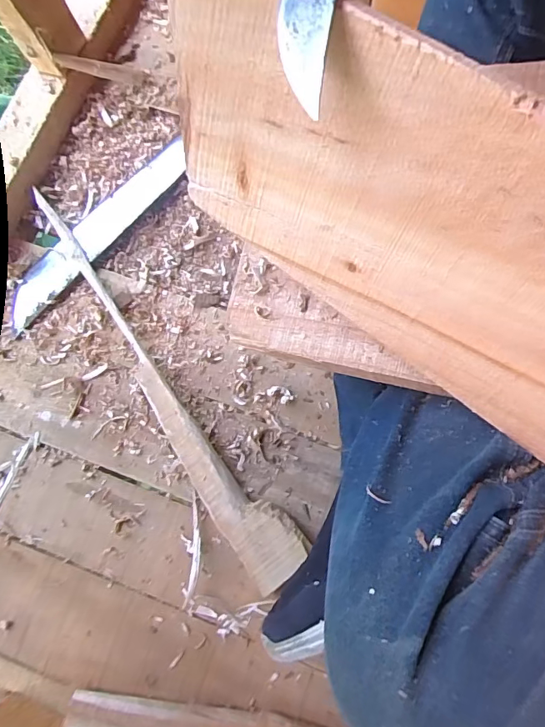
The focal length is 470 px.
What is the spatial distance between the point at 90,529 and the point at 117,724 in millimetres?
148

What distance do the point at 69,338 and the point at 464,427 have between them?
364mm

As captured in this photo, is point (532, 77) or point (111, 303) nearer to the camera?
point (532, 77)

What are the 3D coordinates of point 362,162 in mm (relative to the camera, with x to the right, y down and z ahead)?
(39, -86, 199)

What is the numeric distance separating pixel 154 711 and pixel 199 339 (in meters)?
0.309

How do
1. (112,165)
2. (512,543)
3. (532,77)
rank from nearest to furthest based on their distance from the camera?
(512,543) → (532,77) → (112,165)

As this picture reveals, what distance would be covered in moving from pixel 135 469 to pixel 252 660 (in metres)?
0.188

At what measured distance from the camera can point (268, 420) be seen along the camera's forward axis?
428 millimetres

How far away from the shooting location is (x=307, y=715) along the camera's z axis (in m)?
0.375

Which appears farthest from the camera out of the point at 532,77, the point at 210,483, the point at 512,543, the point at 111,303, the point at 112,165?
the point at 112,165

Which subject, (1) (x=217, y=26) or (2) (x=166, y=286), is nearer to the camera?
(1) (x=217, y=26)

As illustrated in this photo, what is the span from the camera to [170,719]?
1.199 feet

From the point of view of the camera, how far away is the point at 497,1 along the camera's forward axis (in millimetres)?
288

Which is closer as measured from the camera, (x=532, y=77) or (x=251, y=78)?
(x=251, y=78)

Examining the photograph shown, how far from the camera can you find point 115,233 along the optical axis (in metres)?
0.464

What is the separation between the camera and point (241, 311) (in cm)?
31.1

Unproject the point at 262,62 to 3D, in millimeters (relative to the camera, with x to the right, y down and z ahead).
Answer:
(-4, -131, 203)

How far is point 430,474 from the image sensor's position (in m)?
0.236

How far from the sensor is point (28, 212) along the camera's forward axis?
0.484 metres

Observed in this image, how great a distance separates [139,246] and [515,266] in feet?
1.225

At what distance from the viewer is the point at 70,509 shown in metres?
0.417

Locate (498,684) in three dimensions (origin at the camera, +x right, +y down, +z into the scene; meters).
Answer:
(0.087, 0.123, 0.179)

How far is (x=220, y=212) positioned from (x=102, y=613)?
1.129ft
